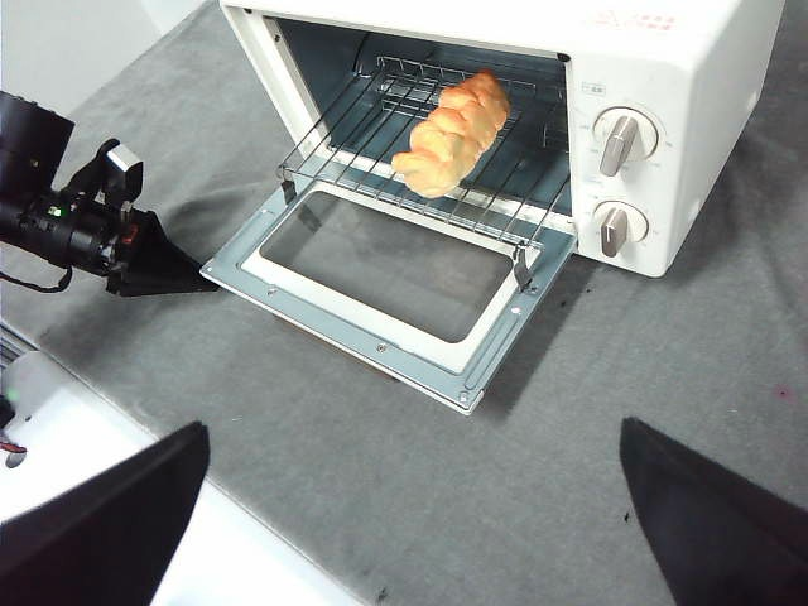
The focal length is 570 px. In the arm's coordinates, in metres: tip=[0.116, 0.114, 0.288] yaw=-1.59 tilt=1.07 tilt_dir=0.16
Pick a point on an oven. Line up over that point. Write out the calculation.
Oven: pixel (682, 114)
Spot straight below the gripper: below the image
Gap right in the image ~ 0.114 m
Gap up in the image ~ 0.209 m
Image right, in the arm's axes = (cos(yaw), sin(yaw)) = (cos(-1.59), sin(-1.59)) = (-0.019, -1.000)
Image up, in the arm's axes = (-sin(yaw), cos(yaw)) = (1.000, -0.019)
Move = gap right * image right + gap up * image up = 0.114 * (-0.019, -1.000) + 0.209 * (1.000, -0.019) = (0.207, -0.118) m
Target = tip + move = (0.116, 0.114) + (0.207, -0.118) = (0.323, -0.004) m
Length of the move = sqrt(0.207**2 + (-0.118)**2) = 0.238 m
Already lined up (within 0.02 m)? 0.238 >= 0.02, so no
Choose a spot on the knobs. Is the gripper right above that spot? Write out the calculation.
Knobs: pixel (615, 138)
Spot straight below the gripper: below the image
Gap right in the image ~ 0.082 m
Gap up in the image ~ 0.214 m
Image right, in the arm's axes = (cos(yaw), sin(yaw)) = (cos(-1.59), sin(-1.59)) = (-0.019, -1.000)
Image up, in the arm's axes = (-sin(yaw), cos(yaw)) = (1.000, -0.019)
Move = gap right * image right + gap up * image up = 0.082 * (-0.019, -1.000) + 0.214 * (1.000, -0.019) = (0.212, -0.086) m
Target = tip + move = (0.116, 0.114) + (0.212, -0.086) = (0.328, 0.028) m
Length of the move = sqrt(0.212**2 + (-0.086)**2) = 0.229 m
Lined up (within 0.02 m)? 0.229 >= 0.02, so no
